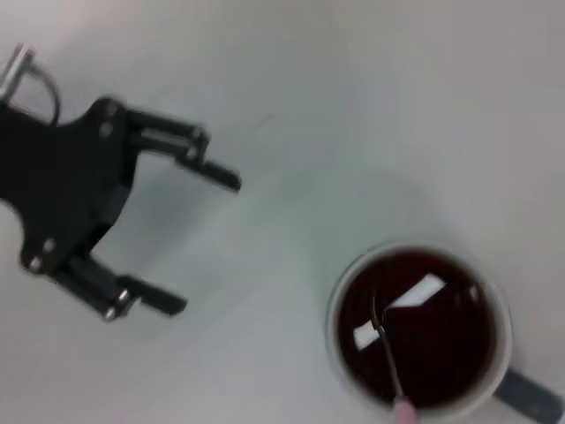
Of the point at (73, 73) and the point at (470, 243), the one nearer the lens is the point at (470, 243).
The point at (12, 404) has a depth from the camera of 36cm.
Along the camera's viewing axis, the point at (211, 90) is 37cm out.
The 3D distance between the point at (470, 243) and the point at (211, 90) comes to 20cm.
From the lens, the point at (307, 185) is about 35cm away.
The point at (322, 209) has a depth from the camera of 34cm.
